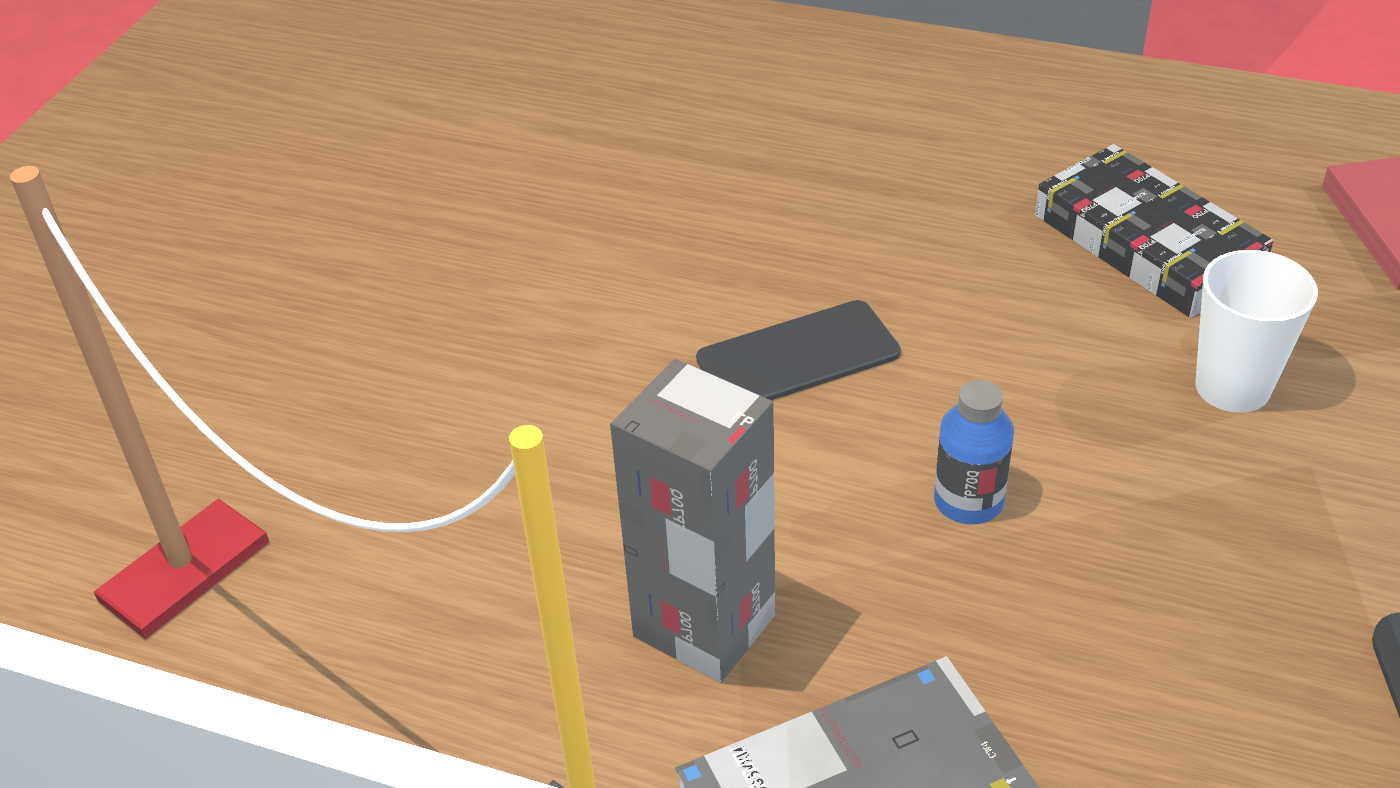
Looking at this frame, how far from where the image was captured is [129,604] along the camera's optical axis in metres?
1.132

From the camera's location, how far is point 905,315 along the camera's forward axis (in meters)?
1.343

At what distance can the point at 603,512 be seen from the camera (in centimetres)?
119.8

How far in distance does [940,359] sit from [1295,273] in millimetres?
277

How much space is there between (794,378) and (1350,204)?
1.728 ft

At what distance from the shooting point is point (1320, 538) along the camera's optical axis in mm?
1154

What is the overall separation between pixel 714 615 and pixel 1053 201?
1.860 ft

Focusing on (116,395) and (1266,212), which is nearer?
(116,395)

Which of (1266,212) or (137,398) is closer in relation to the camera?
(137,398)

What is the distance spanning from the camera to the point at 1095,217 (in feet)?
4.493

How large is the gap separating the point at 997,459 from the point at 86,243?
0.849 meters

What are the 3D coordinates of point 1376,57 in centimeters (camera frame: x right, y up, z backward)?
(118.2, 58.8, -281.4)

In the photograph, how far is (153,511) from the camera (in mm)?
1112

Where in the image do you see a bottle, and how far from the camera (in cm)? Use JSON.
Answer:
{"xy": [974, 455], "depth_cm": 112.6}

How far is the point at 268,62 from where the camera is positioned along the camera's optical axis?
1.663m

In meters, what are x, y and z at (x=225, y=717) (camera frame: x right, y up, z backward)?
(-0.197, -0.134, -0.669)

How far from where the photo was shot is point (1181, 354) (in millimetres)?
1297

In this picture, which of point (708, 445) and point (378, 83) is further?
point (378, 83)
